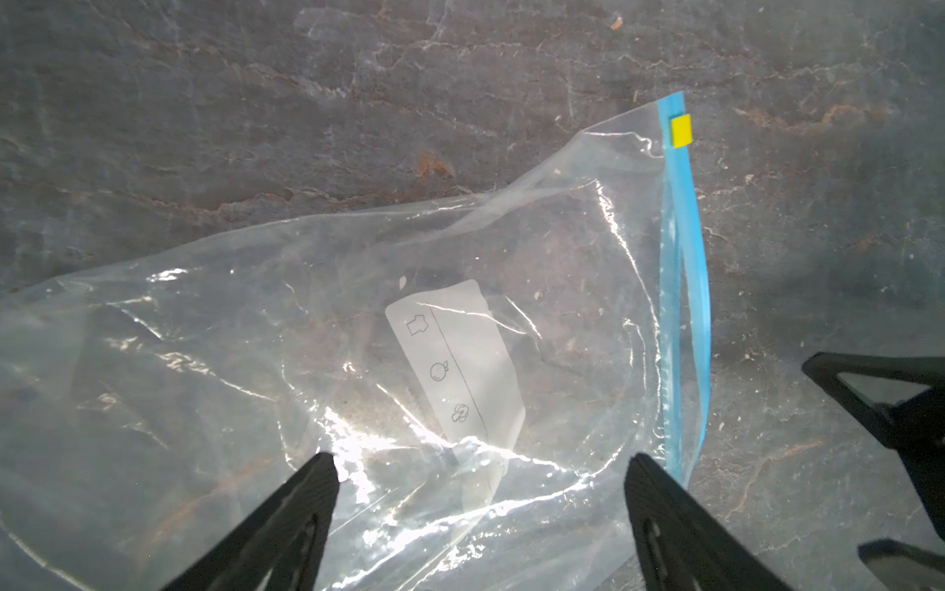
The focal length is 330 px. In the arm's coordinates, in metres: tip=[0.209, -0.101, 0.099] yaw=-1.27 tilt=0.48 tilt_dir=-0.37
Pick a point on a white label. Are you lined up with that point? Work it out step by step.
White label: pixel (456, 363)
Spot straight below the gripper: (423, 367)
Error right in the image ≈ 0.019 m
Error up in the image ≈ 0.000 m
Image right, in the arm's axes = (cos(yaw), sin(yaw)) = (cos(-1.27), sin(-1.27)) = (0.296, -0.955)
Image up, in the arm's axes = (-sin(yaw), cos(yaw)) = (0.955, 0.296)
Move = error right × image right + error up × image up = 0.019 × (0.296, -0.955) + 0.000 × (0.955, 0.296) = (0.006, -0.018) m
New position = tip + move = (0.209, -0.101) + (0.006, -0.018) = (0.215, -0.119) m
Distance to move = √(0.006² + (-0.018)²) = 0.019 m
Lined up (within 0.02 m)? 0.019 < 0.02, so yes
